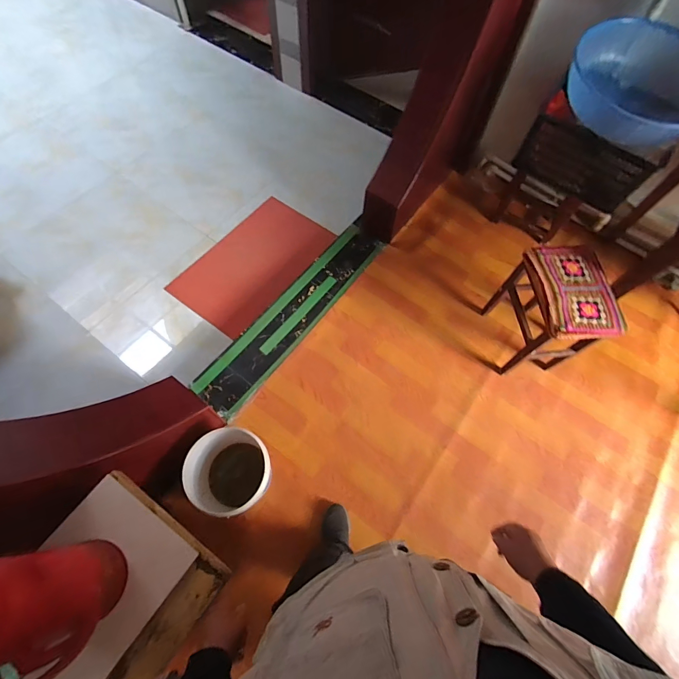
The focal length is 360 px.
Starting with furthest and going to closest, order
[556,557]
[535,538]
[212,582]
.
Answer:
[556,557]
[212,582]
[535,538]

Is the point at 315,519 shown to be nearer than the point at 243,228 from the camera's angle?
Yes

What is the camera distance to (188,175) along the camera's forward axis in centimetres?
218.3

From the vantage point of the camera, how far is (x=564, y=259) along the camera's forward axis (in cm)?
138.0

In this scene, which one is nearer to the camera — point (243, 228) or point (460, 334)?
point (460, 334)

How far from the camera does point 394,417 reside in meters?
1.548

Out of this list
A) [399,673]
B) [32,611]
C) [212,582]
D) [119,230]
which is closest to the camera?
[399,673]

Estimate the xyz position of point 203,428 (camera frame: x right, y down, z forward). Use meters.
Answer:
(-0.492, 0.322, 1.308)

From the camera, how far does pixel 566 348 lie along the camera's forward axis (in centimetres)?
149.3

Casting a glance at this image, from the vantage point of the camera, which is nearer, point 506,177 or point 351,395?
point 351,395

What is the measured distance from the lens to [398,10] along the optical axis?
1.811m

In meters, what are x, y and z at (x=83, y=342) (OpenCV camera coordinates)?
(-1.369, 0.018, 1.936)

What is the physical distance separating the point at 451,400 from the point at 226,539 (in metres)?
1.062

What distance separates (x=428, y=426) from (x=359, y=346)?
47.0 centimetres

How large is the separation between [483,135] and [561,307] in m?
1.273

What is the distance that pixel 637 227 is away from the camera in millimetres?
1912

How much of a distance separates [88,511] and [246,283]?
4.197ft

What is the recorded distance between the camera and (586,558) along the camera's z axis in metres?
1.384

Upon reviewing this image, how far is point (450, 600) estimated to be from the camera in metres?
0.327

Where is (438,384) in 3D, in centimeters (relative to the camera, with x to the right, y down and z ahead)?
(44.1, 20.0, 161.2)

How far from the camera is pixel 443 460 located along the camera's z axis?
58.29 inches

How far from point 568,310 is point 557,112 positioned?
0.777 meters

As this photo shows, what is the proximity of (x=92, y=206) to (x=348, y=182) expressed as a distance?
4.827 feet
